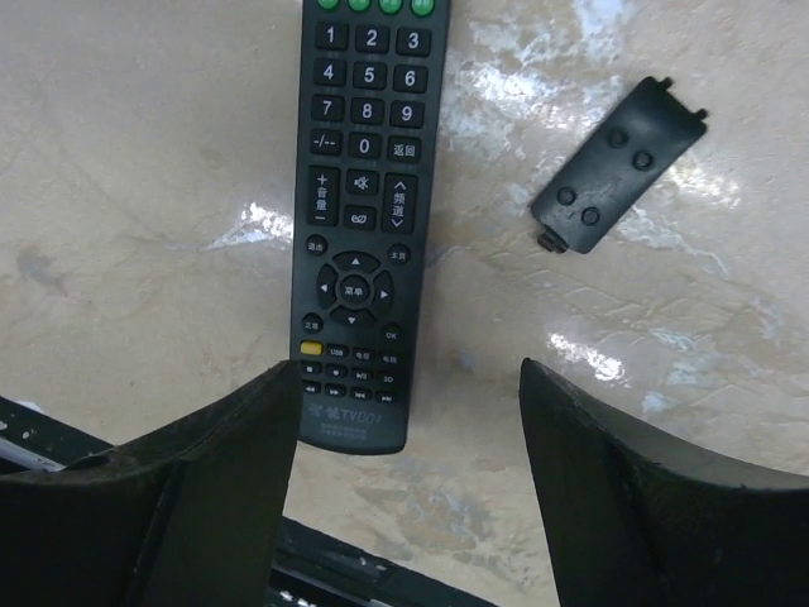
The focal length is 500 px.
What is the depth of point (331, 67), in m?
0.157
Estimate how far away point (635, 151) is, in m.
0.167
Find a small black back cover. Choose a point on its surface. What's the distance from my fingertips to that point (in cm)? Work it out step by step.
Where the fingertips would meet: pixel (409, 371), depth ≈ 14.9 cm
Small black back cover: pixel (650, 129), depth ≈ 16.4 cm
Forward = object depth − fingertip depth = 16.4 − 14.9 = 1.5 cm
Right of the fingertips ≈ 8.0 cm
Down from the fingertips ≈ -7.8 cm
Total distance = √(forward² + right² + down²) = √(1.5² + 8.0² + (-7.8)²) = 11.3 cm
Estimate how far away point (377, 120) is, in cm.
16.0
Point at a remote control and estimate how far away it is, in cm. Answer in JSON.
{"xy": [372, 53], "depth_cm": 15.6}
